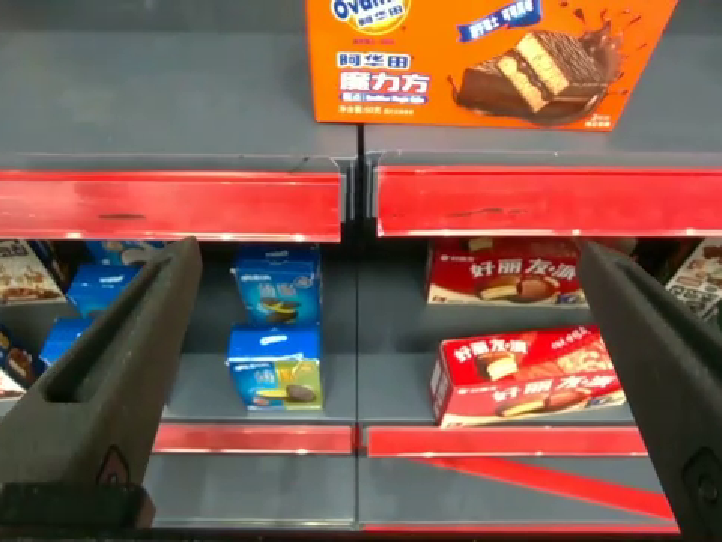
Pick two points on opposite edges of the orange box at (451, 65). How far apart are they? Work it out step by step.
Physical size ≈ 18.5 cm
Opposite edges: (312, 65), (644, 65)
Apparent size = 644 - 312 = 332 px
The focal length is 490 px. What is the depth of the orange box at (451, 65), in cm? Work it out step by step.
Depth = focal length * physical size / apparent size = 490 * 18.5 / 332 = 27.3 cm
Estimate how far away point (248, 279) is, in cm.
59.3
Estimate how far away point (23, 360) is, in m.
0.599
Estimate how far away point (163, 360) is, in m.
0.101
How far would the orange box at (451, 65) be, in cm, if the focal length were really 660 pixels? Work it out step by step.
Depth = focal length * physical size / apparent size = 660 * 18.5 / 332 = 36.8 cm
